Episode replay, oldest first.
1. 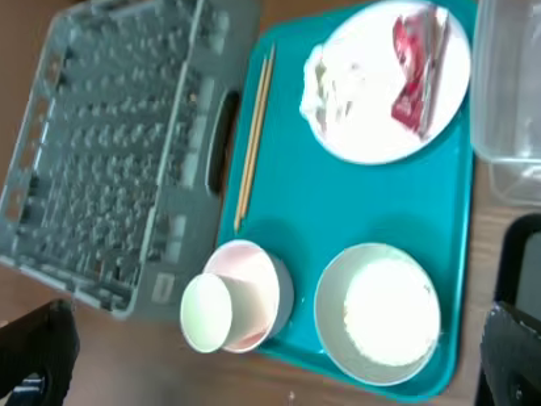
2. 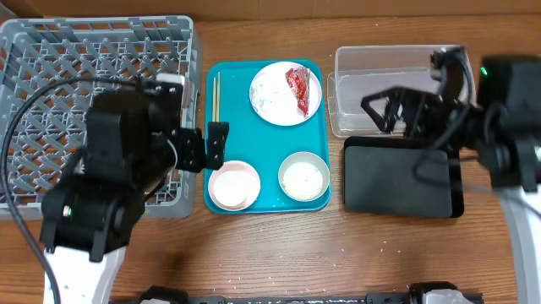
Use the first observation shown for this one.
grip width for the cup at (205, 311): 88mm.
